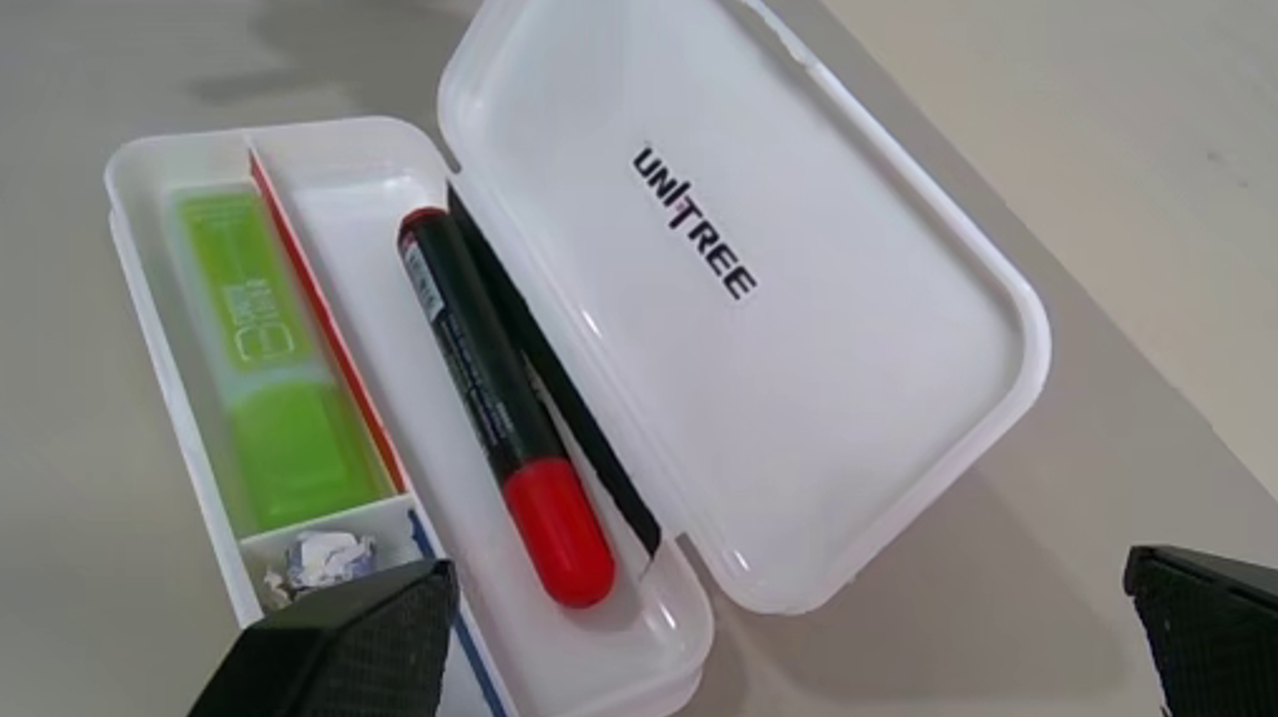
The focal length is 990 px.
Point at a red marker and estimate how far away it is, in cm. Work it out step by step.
Position in the image: (542, 489)
Opposite edges: (475, 421), (534, 394)
Size in pixels = √((534 − 475)² + (421 − 394)²) = 65 px
Physical size ≈ 1.6 cm
Distance = focal length × physical size ÷ size in pixels = 990 × 1.6 ÷ 65 = 24.4 cm
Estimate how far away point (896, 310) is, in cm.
19.5
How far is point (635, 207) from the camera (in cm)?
24.4
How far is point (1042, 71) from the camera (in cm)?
43.9
